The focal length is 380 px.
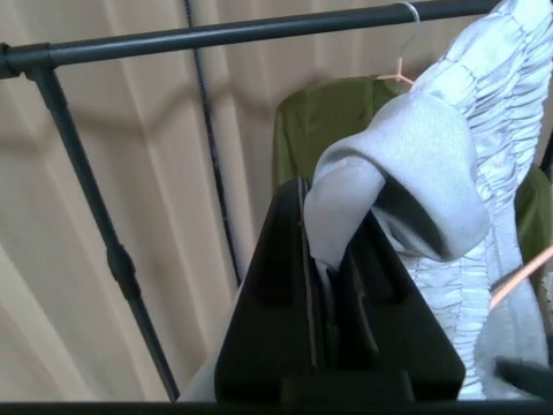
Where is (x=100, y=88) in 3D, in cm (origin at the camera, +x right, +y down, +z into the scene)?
(-29.1, -19.7, 62.8)

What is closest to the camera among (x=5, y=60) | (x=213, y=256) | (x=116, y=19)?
(x=5, y=60)

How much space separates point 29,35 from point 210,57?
24.7 cm

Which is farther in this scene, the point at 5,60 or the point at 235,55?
the point at 235,55

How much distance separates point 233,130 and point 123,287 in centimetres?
31.6

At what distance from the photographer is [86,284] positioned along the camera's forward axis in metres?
0.84

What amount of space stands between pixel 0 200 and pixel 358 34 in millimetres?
676

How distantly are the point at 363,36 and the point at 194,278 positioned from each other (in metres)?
0.64

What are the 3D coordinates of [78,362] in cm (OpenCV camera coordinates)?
(-47.6, 37.3, 91.1)

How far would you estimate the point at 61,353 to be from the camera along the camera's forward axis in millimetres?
897

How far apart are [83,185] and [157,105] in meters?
0.23

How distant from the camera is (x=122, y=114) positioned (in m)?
0.67

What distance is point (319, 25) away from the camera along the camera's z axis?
451 mm

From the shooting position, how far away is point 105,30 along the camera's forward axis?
23.76 inches

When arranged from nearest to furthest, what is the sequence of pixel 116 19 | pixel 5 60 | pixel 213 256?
pixel 5 60 < pixel 116 19 < pixel 213 256

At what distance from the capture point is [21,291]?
783mm

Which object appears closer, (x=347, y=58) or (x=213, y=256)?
(x=347, y=58)

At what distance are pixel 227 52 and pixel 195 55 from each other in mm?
50

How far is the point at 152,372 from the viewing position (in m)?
1.03

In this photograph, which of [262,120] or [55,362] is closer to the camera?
[262,120]

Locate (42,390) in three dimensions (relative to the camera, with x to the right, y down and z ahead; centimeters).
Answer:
(-63.2, 49.2, 102.2)

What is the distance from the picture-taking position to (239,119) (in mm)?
664

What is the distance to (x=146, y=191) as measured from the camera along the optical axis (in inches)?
30.28
